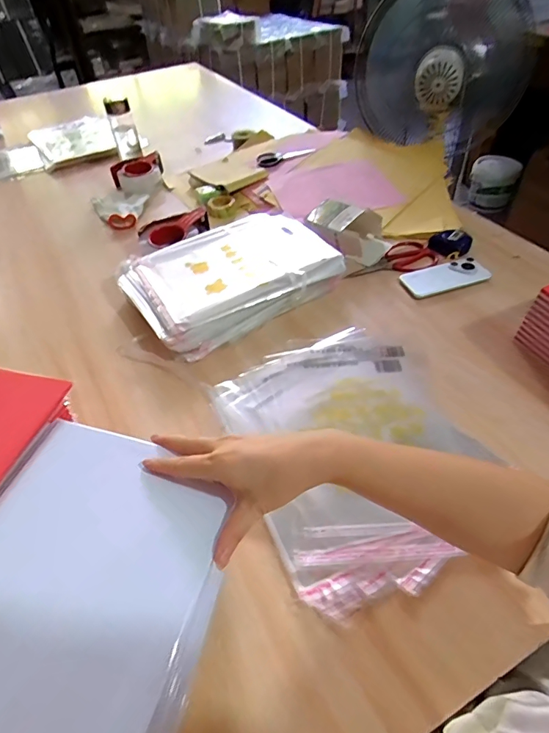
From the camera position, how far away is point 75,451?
1.425 feet

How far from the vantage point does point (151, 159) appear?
1.260 m

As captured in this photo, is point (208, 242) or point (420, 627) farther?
point (208, 242)

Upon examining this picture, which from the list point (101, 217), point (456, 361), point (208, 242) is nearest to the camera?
point (456, 361)

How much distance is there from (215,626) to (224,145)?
1398mm

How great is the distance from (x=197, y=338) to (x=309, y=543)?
0.367m

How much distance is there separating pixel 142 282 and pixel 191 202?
0.466 meters

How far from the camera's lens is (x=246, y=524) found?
1.230 feet

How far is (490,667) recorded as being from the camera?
0.420 meters

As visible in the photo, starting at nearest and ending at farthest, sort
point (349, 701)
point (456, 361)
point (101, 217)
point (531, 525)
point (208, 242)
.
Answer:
1. point (531, 525)
2. point (349, 701)
3. point (456, 361)
4. point (208, 242)
5. point (101, 217)

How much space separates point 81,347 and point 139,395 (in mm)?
177

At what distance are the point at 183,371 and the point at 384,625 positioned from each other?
44.7cm

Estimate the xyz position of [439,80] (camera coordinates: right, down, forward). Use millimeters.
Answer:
(416, -721, 1119)

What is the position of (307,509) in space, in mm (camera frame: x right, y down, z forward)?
(41, 174, 542)

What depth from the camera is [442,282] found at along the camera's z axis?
2.821 feet

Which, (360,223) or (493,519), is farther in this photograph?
(360,223)

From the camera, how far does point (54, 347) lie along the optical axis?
786 millimetres

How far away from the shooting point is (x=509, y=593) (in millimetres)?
460

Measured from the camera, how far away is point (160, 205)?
1.226m

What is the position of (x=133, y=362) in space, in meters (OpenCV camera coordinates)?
(-0.233, -0.007, 0.737)

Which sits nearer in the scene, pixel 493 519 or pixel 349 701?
pixel 493 519

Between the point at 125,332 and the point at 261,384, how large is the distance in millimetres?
284

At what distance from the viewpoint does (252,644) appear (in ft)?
1.462
